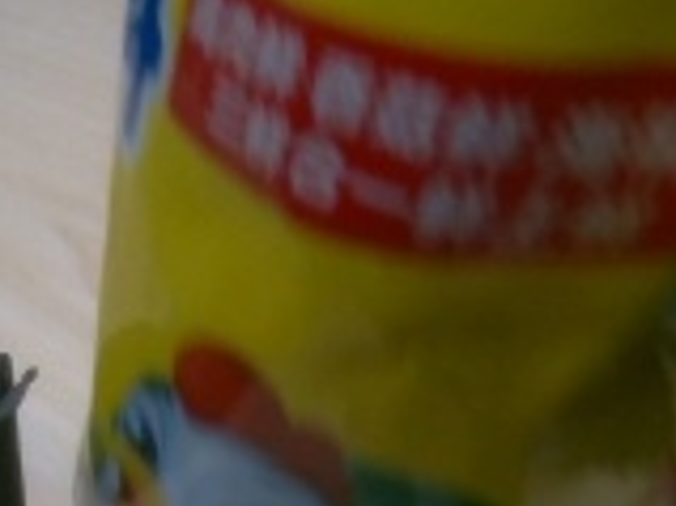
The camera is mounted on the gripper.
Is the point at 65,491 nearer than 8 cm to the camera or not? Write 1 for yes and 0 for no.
0
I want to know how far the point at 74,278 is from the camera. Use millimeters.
It's 253 mm away.
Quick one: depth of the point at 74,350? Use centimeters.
Roughly 22.6 cm from the viewpoint.
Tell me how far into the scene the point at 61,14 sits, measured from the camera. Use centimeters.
The camera is 43.8 cm from the point at 61,14.
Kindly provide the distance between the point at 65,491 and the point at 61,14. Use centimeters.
Close to 30.7 cm.
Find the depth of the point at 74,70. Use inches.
The point at 74,70 sits about 15.0 in away.
